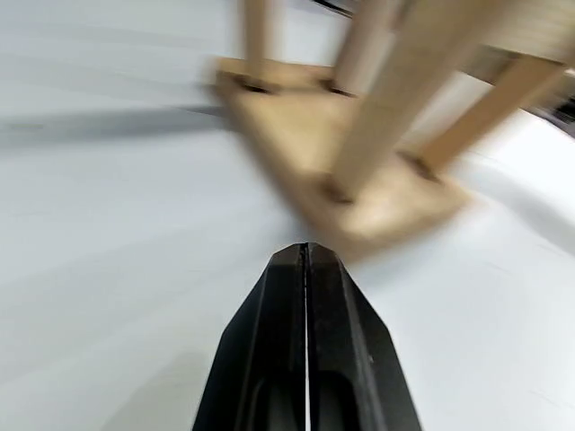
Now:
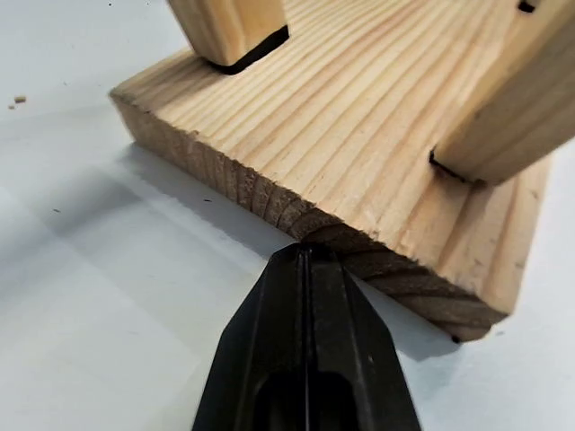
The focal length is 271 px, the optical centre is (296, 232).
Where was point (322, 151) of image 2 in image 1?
[233, 225]
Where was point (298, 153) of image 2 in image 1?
[218, 224]
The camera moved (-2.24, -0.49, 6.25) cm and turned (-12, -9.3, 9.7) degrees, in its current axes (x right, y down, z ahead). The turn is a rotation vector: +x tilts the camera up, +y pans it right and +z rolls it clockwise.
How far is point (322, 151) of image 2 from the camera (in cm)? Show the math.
Match in image 1: (233, 225)
Lens distortion: small
Corrected for the turn = (233, 225) rotated by (12, 9.3, -9.7) degrees = (272, 175)
Shift in x = 272 − 322 = -50 px
Pixels from centre = 272 − 296 = -24 px
Depth = (focal length × move right − pixels from centre × move ahead) ÷ shift = (271 × (-2.24) − (-24) × 6.25) ÷ (-50) = (-607.04 − (-150)) ÷ (-50) = -457.04 ÷ (-50) = 9.1 cm
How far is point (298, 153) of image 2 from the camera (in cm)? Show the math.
Match in image 1: (218, 224)
Lens distortion: small
Corrected for the turn = (218, 224) rotated by (12, 9.3, -9.7) degrees = (258, 177)
Shift in x = 258 − 298 = -40 px
Pixels from centre = 258 − 296 = -38 px
Depth = (focal length × move right − pixels from centre × move ahead) ÷ shift = (271 × (-2.24) − (-38) × 6.25) ÷ (-40) = (-607.04 − (-237.5)) ÷ (-40) = -369.54 ÷ (-40) = 9.2 cm
